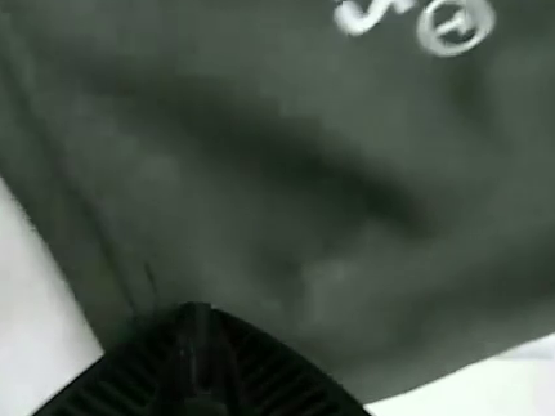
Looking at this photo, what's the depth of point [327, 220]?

~129mm

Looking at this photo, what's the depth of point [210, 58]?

~114mm

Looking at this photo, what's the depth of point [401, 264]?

~132mm

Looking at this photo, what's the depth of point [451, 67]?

~121mm

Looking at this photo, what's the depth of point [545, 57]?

~121mm

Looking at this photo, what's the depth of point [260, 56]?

~114mm

